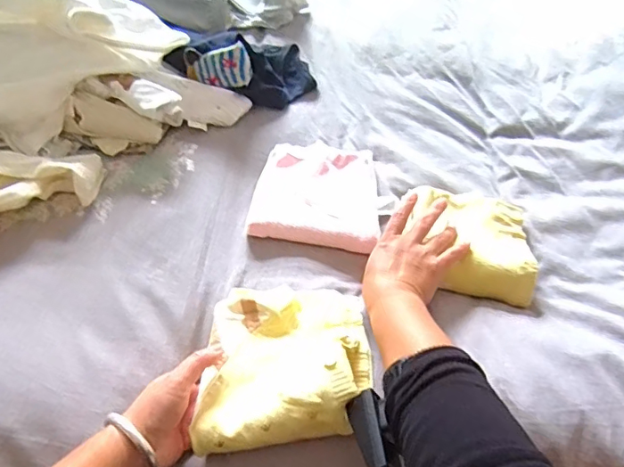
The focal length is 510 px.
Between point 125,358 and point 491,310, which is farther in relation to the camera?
point 491,310

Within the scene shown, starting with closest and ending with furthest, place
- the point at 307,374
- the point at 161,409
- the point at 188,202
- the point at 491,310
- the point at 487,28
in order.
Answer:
1. the point at 161,409
2. the point at 307,374
3. the point at 491,310
4. the point at 188,202
5. the point at 487,28

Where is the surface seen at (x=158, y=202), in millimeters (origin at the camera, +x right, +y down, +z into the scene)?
(-183, -37, 604)

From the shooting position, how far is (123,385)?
0.472 meters

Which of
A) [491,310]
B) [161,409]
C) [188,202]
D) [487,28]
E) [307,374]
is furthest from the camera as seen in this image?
[487,28]

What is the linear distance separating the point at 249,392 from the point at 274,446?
5.3 cm

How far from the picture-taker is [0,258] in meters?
0.533

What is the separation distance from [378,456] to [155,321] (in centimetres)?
26.1

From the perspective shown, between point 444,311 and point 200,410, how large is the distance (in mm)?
258

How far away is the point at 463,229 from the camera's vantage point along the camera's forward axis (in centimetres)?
58.5

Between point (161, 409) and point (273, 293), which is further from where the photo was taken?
point (273, 293)

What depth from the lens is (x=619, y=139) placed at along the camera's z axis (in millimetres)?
697

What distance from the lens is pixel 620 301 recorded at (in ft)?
1.800

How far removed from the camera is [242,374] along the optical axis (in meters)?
0.473

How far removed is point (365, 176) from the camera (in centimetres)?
63.8

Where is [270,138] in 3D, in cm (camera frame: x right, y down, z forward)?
(-5.7, -13.1, 70.1)

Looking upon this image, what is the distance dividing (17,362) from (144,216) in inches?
7.97

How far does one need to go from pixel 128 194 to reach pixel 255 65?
259mm

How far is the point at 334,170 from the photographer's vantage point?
645 millimetres

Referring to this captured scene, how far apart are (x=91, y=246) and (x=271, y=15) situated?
0.506 metres

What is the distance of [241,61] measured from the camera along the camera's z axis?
67.7cm

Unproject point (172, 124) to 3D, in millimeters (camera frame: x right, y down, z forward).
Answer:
(-185, -145, 677)

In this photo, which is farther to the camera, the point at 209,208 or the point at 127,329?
the point at 209,208
